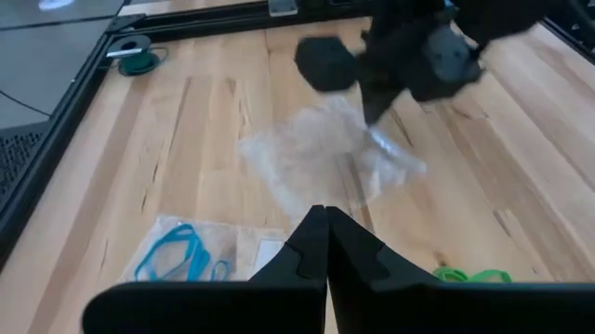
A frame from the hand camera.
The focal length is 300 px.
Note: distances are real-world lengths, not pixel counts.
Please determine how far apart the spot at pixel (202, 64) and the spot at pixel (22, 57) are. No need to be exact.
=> 237 cm
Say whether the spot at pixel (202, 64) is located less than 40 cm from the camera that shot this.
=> no
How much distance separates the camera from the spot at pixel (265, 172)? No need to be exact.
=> 34 cm
